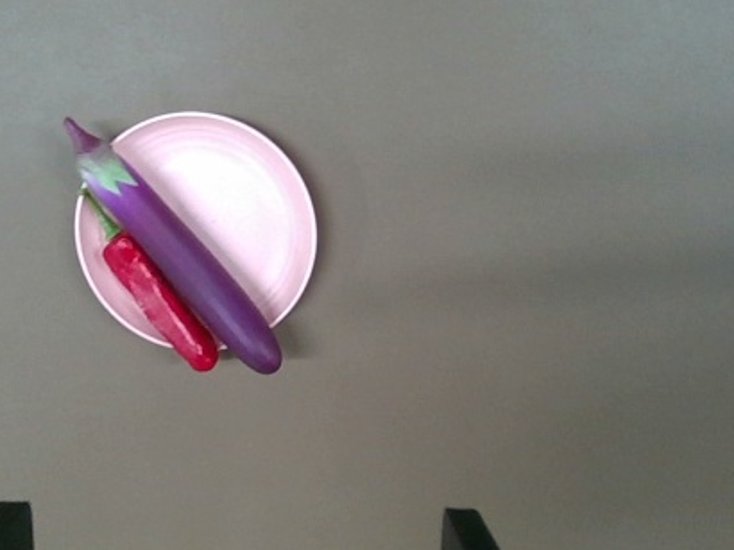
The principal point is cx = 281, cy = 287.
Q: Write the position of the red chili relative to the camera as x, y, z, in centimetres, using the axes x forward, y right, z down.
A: (56.0, -12.5, -2.1)
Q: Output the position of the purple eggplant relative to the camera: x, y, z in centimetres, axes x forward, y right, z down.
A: (54.2, -5.3, 0.7)
